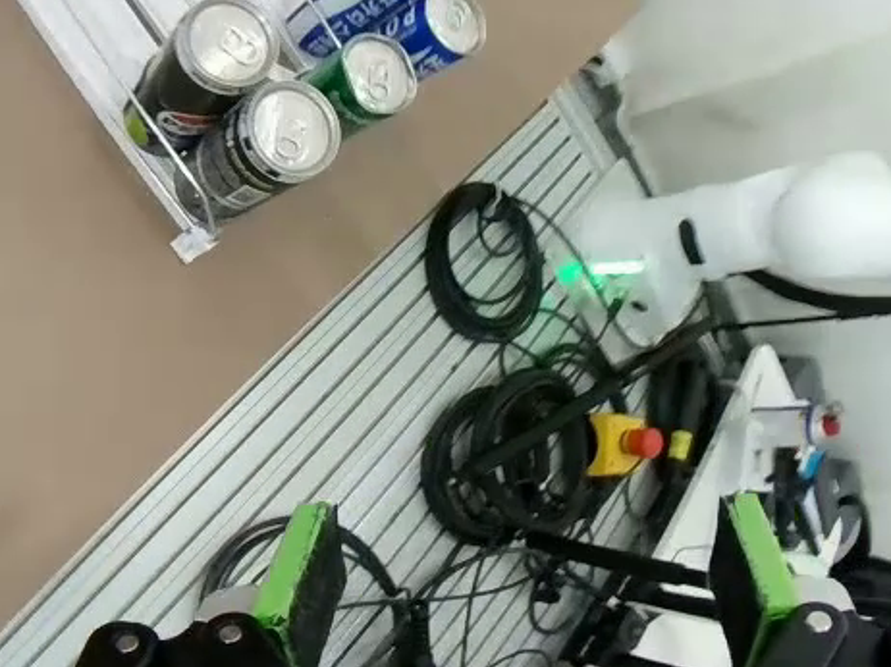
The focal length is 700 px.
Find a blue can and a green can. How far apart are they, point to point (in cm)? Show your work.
Blue can: at (438, 29), depth ~ 42.3 cm
Green can: at (367, 78), depth ~ 38.7 cm
Gap in the image plane ~ 6.3 cm
Depth gap = 42.3 - 38.7 = 3.6 cm
Total distance = sqrt(gap in the image plane**2 + depth gap**2) = sqrt(6.3**2 + 3.6**2) = 7.3 cm
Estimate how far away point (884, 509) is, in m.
2.141
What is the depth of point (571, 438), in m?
0.856
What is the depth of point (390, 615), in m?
0.702
